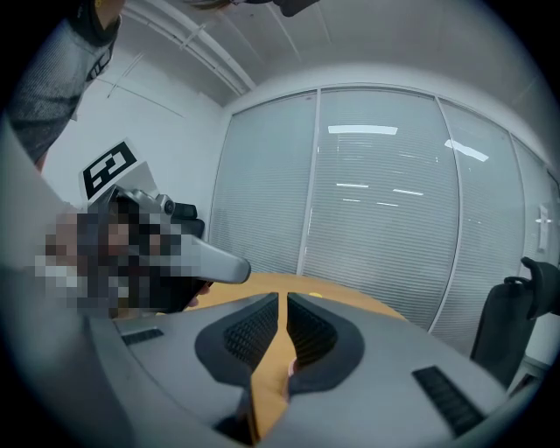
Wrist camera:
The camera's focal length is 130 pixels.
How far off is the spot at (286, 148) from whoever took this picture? 105.6 cm
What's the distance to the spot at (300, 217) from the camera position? 98.9 cm
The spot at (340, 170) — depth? 86.8 cm
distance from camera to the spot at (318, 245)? 92.4 cm
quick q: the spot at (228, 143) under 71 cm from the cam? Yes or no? no
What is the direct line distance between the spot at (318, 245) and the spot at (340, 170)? 56.8 cm
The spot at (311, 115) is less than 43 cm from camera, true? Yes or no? no
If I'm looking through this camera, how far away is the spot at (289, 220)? 102.8 cm
